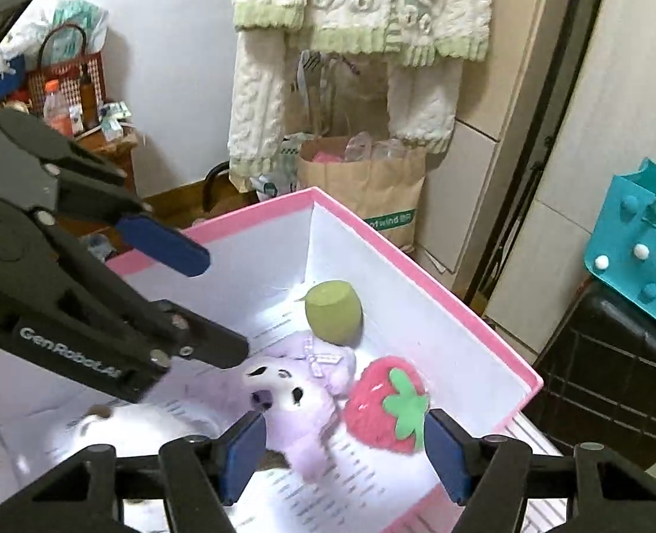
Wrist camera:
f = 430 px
dist the spot at (329, 118) to the spot at (195, 295)? In centimetres, please. Tell me briefly.
Around 118 centimetres.
Check whether the distance from the camera to the spot at (338, 46) exceeds 200 centimetres. Reply YES or NO.
NO
The spot at (504, 296) and the spot at (165, 95): which one is nearer to the camera? Tell me briefly.
Closer: the spot at (504, 296)
How far is the spot at (293, 424) from me, looking through this camera? In centimetres, please. Tell me briefly.
Estimated at 25 centimetres.
What distance is the spot at (195, 295) from the camera at? In centimetres, please. Tell me briefly.
Roughly 30 centimetres from the viewpoint.
Please estimate how far the spot at (338, 46) lies from the spot at (165, 95). In centimetres, please. Tell me briefly.
Just about 75 centimetres.
For my depth test, please say which of the spot at (329, 118) and the spot at (90, 70) is the farther object. Tell me briefly.
I'd go with the spot at (329, 118).
